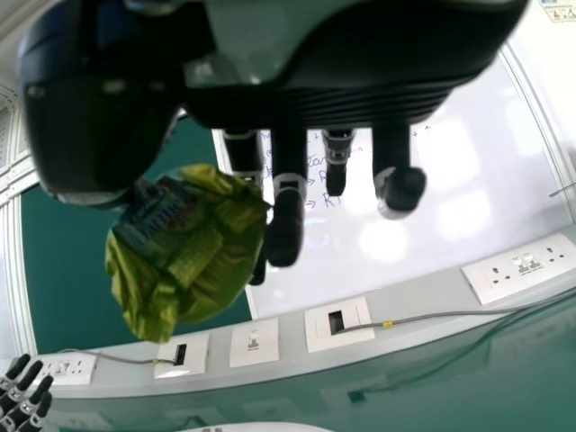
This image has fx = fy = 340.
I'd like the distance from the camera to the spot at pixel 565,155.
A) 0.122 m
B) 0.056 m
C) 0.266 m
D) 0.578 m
D)
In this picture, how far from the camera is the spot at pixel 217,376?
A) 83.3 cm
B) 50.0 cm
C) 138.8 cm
B)
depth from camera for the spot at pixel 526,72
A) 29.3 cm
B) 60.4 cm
B)
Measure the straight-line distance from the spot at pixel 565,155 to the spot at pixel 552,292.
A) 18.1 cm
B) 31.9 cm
B)
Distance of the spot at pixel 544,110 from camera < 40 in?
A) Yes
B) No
A)
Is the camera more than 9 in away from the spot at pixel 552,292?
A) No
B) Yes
B)
